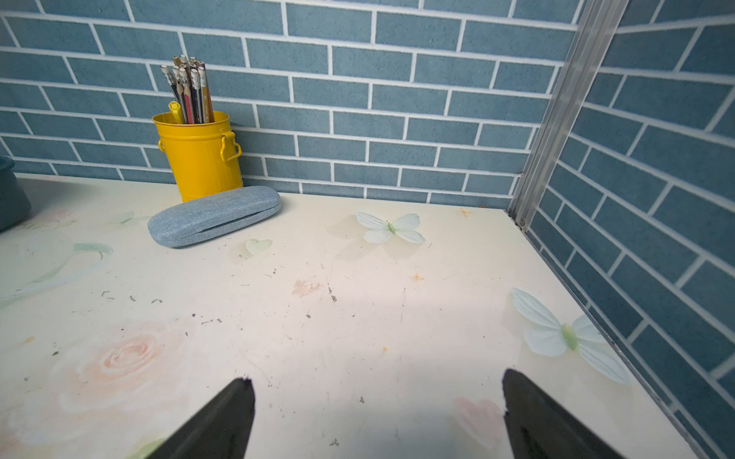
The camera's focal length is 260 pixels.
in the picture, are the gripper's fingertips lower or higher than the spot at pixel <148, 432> Higher.
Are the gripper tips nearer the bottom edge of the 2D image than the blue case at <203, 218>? Yes.
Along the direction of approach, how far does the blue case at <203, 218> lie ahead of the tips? About 239mm.
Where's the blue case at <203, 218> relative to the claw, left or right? Left.
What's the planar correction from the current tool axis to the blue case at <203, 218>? Left: 216mm / down: 38mm.
